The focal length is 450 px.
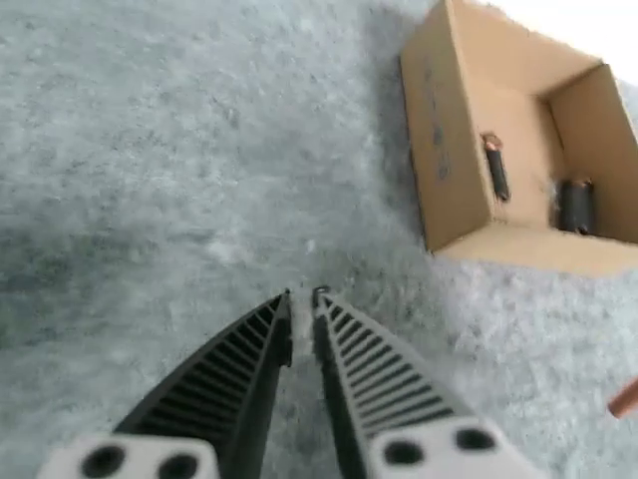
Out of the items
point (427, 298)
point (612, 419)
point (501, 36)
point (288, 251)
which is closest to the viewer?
point (288, 251)

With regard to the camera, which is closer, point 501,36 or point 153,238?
point 153,238

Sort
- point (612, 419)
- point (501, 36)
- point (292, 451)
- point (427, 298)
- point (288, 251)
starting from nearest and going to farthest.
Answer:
point (292, 451) → point (288, 251) → point (427, 298) → point (612, 419) → point (501, 36)

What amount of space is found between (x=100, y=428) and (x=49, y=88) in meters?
0.147

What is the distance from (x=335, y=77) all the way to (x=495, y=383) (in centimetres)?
20.2

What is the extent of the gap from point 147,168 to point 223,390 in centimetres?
14.5

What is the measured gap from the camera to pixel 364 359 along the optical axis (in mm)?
97

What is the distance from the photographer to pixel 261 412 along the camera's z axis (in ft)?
0.325

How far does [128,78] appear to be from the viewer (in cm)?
22.1

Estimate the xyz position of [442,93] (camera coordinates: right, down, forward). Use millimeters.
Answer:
(71, -84, 263)

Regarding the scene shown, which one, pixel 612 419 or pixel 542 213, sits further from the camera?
pixel 542 213

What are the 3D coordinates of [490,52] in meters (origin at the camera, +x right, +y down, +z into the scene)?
(0.122, -0.131, 0.322)

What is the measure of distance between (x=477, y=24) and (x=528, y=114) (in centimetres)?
9.4

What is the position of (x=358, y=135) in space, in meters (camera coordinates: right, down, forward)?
(0.023, -0.062, 0.272)

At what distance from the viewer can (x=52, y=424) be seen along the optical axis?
156 mm

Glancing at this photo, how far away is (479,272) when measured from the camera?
27.1 centimetres

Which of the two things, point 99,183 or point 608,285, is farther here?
point 608,285

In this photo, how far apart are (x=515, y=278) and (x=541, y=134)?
0.137 meters

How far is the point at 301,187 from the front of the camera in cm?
24.0

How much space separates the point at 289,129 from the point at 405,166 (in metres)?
0.077

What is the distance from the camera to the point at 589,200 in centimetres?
31.9

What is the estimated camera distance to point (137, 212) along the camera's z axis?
197 millimetres

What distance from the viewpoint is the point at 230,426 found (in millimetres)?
83
